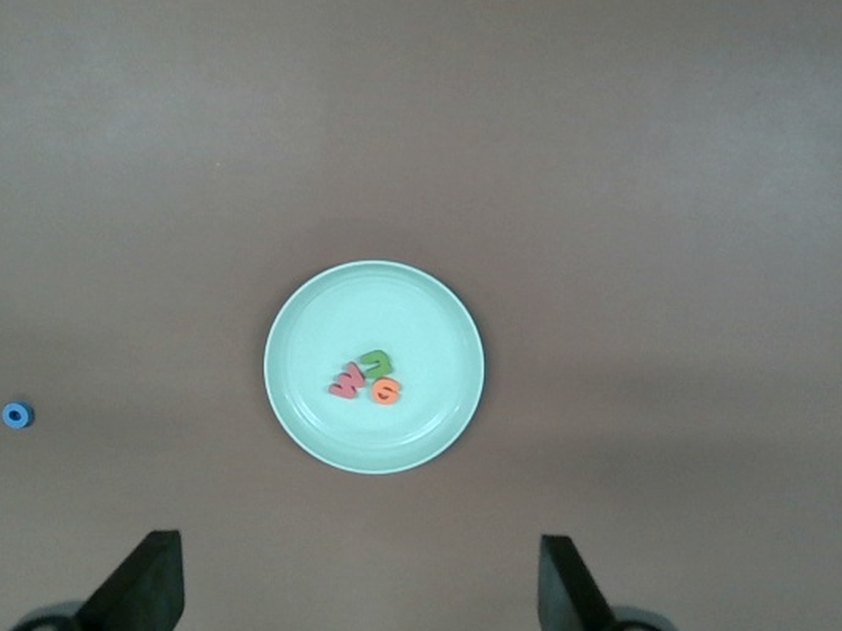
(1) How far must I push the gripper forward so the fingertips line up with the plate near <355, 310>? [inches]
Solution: Around 15.7 inches forward.
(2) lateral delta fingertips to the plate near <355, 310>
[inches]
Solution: Maybe 1.2 inches left.
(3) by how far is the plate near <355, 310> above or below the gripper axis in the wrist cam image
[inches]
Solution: Offset is 1.2 inches up.
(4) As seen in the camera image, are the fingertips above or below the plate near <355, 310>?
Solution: The fingertips appear below the plate near <355, 310> in the camera image.
